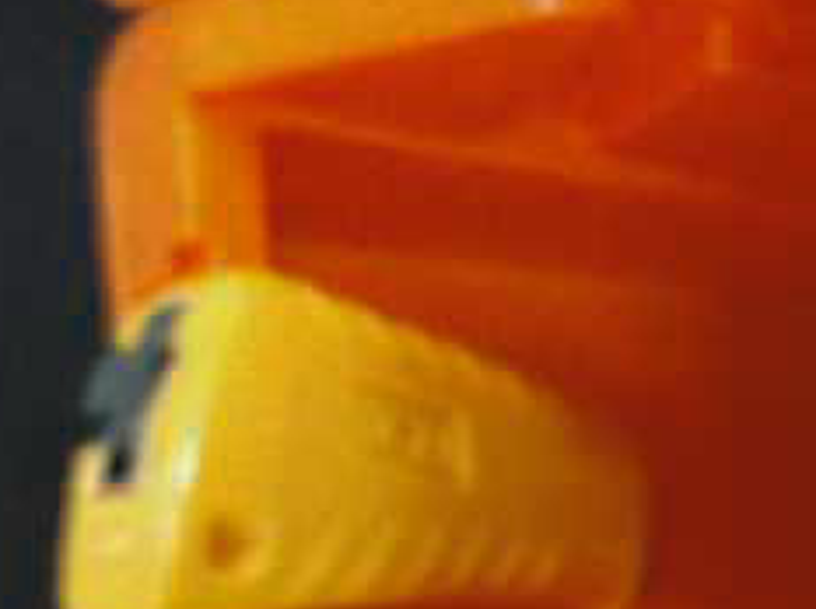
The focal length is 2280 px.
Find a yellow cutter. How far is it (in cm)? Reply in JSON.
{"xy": [344, 498], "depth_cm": 22.6}
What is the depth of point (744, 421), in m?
0.328
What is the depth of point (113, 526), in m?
0.204
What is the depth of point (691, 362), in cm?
32.3
